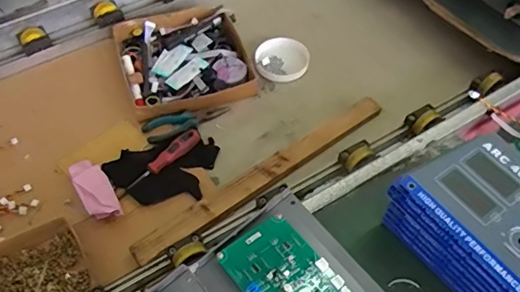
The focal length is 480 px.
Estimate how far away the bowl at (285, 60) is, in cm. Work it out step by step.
Edges: (253, 60), (310, 60)
Actual size ≈ 10.7 cm
Size in pixels = 310 − 253 = 57 px
Distance = focal length × actual size / size in pixels = 480 × 10.7 / 57 = 90.1 cm
